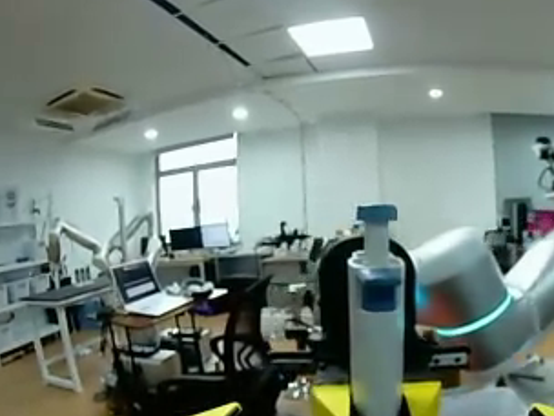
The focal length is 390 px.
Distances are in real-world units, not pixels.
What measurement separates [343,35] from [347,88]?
117.4cm

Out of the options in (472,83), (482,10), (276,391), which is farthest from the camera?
(472,83)

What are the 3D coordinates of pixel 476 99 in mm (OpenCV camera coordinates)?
(2302, -1399, 4115)

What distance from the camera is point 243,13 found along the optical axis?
256.8cm

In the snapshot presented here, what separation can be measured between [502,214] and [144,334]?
4.475 m

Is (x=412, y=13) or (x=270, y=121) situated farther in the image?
(x=270, y=121)

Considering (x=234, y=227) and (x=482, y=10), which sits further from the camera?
(x=234, y=227)

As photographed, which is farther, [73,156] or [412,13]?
[73,156]

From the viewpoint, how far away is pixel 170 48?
9.816 feet

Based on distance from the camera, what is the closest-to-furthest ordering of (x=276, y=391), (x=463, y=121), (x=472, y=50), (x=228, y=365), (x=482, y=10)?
(x=228, y=365) → (x=276, y=391) → (x=482, y=10) → (x=472, y=50) → (x=463, y=121)

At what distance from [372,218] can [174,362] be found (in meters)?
2.689

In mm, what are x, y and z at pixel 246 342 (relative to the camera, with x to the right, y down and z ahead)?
(-149, 575, 1630)

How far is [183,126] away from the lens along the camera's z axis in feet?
17.017

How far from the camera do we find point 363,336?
152 millimetres

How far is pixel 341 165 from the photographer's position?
5.240 metres

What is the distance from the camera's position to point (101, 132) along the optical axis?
4.577 meters

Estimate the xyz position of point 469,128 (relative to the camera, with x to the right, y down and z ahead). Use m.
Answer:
(2.522, -1.156, 4.723)

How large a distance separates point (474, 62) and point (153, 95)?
11.022 ft

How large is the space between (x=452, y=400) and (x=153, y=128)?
482.3 centimetres

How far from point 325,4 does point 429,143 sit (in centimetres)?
304.7

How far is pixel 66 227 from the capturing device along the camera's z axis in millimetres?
2481

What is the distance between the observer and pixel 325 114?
16.496 ft

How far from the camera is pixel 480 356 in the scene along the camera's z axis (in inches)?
14.15
